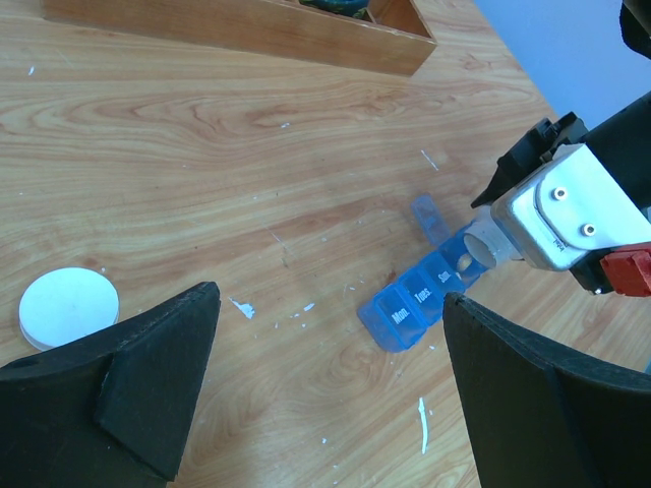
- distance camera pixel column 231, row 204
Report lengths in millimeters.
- about 260 mm
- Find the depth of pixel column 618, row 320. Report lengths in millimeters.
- about 437 mm
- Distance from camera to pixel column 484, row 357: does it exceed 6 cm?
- yes
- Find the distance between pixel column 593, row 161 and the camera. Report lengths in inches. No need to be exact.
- about 7 in
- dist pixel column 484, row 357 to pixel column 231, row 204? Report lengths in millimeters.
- about 196 mm
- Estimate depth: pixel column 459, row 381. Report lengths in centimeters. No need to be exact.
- about 13 cm
